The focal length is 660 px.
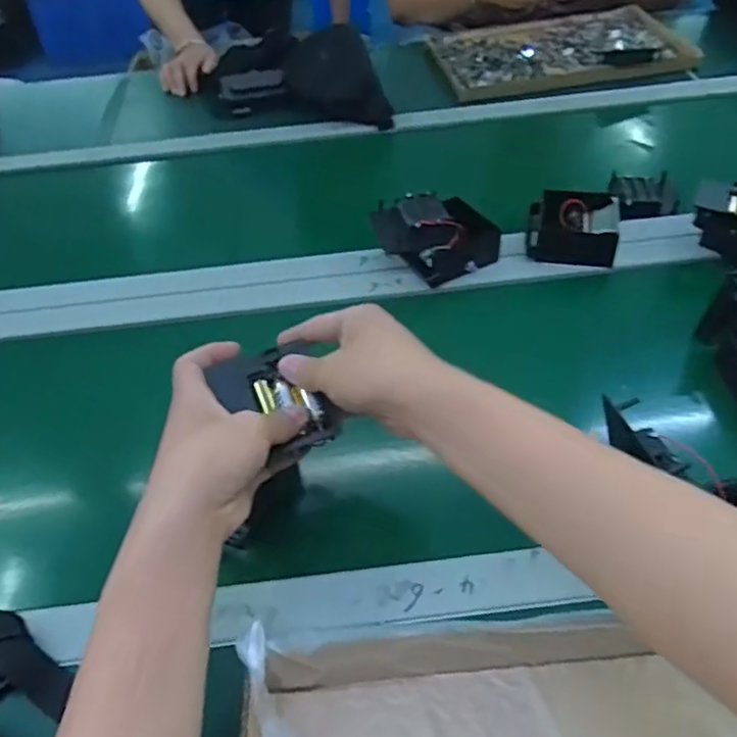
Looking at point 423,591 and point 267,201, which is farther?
point 267,201

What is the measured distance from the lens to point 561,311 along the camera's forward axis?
0.70 meters

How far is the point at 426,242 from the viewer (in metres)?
0.68

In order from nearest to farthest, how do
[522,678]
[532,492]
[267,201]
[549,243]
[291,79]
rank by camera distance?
[532,492] → [522,678] → [549,243] → [291,79] → [267,201]

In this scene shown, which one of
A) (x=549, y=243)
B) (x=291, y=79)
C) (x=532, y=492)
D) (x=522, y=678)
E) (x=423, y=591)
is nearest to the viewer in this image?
(x=532, y=492)

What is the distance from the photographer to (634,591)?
319mm

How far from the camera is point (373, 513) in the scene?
58.0 cm

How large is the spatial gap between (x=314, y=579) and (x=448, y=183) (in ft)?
2.62

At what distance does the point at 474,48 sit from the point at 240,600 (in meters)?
1.04

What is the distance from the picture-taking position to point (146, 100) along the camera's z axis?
1133 millimetres

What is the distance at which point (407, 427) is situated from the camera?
0.40 meters

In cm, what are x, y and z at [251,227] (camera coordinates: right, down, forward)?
(-30.4, -36.8, 171.1)

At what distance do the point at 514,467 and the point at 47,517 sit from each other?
5.461ft

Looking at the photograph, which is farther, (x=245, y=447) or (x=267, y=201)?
(x=267, y=201)

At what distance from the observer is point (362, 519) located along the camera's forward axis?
573 millimetres

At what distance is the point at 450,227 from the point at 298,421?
0.33m

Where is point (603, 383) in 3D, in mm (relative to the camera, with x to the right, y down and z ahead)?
(262, 16, 732)

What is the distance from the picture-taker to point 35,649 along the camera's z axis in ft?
1.38

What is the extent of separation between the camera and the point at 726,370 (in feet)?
1.86

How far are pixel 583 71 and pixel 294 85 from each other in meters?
0.47

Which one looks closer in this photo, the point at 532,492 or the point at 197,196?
the point at 532,492

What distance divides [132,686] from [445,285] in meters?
0.47

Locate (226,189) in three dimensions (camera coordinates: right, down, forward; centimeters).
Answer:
(-36.5, -46.0, 168.6)
